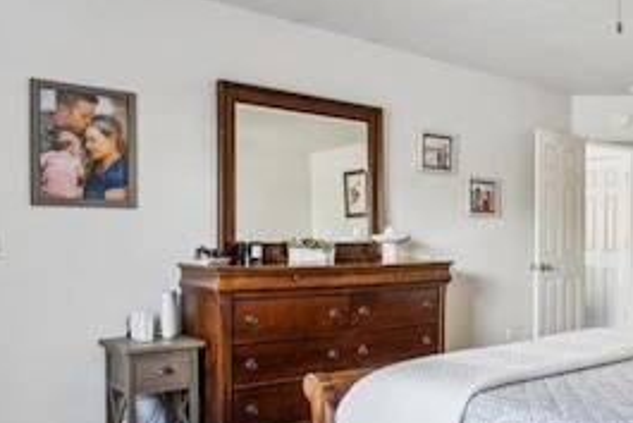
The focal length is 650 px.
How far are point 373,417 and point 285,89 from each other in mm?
2523

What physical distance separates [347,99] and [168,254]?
1539 mm

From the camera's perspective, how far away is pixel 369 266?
3669 millimetres

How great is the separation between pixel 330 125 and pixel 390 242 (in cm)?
83

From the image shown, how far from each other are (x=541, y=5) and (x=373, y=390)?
2564 millimetres

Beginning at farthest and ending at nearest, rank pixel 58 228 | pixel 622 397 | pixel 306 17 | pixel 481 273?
pixel 481 273 > pixel 306 17 > pixel 58 228 > pixel 622 397

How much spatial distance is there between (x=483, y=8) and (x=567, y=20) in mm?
545

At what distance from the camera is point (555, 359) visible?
2.09 metres

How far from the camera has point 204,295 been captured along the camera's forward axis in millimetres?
3292

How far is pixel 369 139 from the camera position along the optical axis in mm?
4274

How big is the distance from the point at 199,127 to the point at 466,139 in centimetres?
215

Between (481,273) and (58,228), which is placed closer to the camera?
(58,228)

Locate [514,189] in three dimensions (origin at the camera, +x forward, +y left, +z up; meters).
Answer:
(5.14, -1.62, 0.17)

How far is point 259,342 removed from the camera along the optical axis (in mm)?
3254

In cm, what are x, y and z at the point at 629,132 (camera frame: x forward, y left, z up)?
(550, -276, 69)

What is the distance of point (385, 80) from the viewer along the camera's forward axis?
4416mm

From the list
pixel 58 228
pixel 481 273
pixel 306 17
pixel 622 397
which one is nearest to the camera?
pixel 622 397

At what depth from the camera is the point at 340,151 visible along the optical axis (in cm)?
415

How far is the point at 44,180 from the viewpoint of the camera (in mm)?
3201

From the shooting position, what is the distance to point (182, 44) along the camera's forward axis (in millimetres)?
3604

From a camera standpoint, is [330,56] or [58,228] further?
[330,56]

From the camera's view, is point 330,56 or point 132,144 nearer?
point 132,144

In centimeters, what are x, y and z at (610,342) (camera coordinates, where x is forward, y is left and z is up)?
(243, -116, -52)
